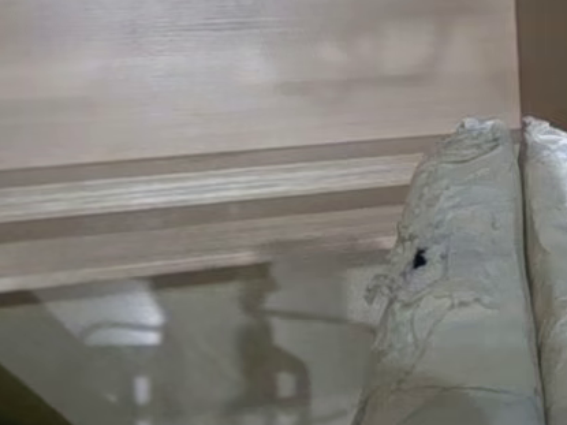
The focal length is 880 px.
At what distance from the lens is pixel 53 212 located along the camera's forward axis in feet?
1.600

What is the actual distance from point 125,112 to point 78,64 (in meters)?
0.041

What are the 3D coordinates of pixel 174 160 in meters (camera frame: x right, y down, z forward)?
(-0.066, -0.033, 0.581)

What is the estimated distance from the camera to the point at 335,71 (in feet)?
1.995

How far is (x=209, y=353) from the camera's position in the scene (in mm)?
885

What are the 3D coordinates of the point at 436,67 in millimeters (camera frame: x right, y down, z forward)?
(109, -102, 613)

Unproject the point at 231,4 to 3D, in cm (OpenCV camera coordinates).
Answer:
(-3.2, -13.7, 59.7)

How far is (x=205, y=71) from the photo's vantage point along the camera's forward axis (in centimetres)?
60.1

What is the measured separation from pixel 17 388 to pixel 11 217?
0.432m

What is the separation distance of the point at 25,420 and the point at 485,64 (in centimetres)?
54.8

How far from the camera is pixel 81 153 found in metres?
0.602

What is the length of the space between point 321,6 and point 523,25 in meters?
0.141

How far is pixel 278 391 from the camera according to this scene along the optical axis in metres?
0.895

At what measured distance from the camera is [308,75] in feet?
1.991

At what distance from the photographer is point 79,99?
59.7 centimetres

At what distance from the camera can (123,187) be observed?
1.616 feet
